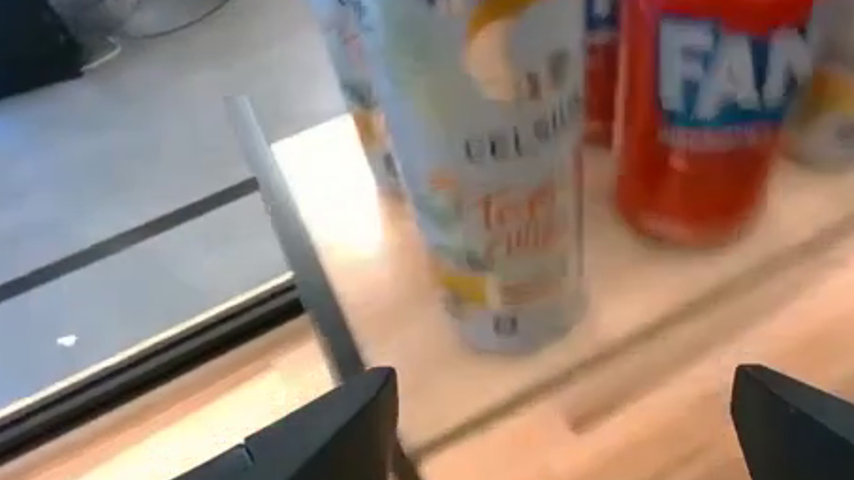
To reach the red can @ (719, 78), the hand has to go right.
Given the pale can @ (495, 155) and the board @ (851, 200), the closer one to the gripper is the pale can.
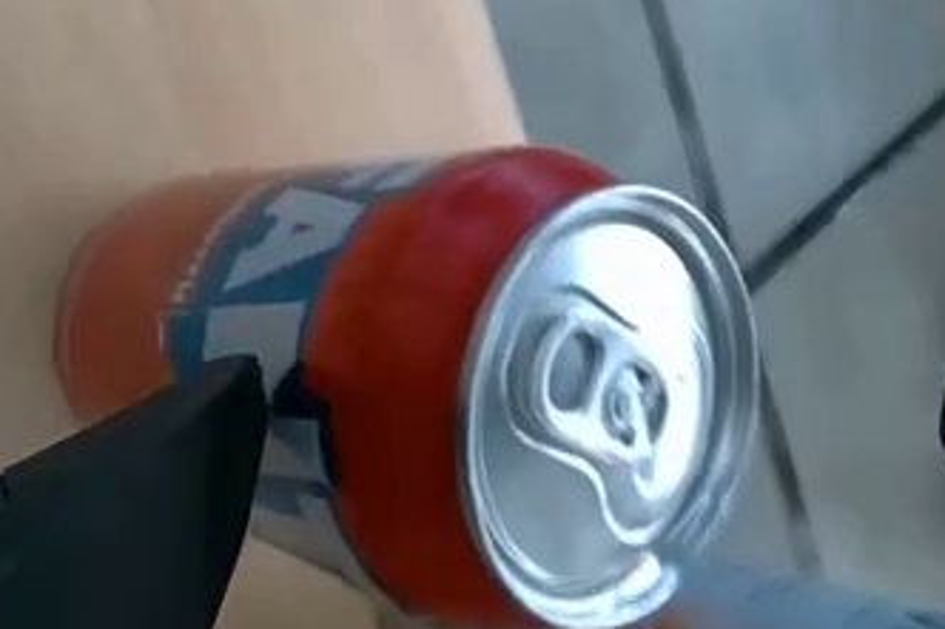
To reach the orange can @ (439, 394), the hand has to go left.
